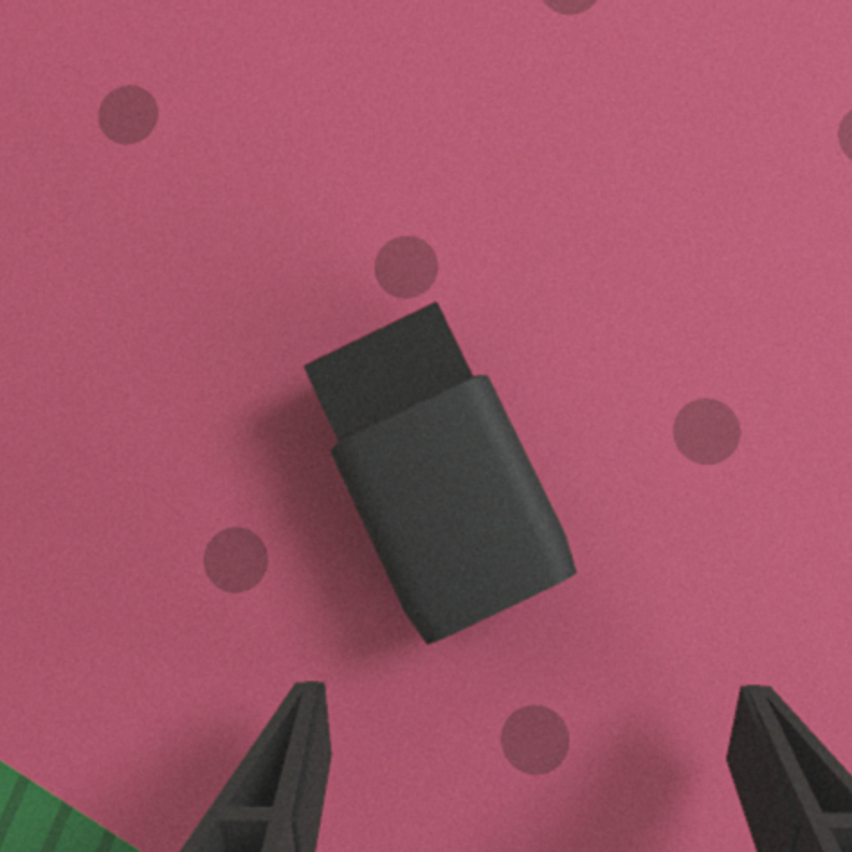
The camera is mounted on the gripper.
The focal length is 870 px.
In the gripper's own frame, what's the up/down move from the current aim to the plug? Up by 3.2 cm.
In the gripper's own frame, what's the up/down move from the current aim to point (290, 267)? Up by 5.3 cm.
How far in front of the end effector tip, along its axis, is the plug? 1.7 cm.
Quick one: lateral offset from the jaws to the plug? Left by 1.4 cm.
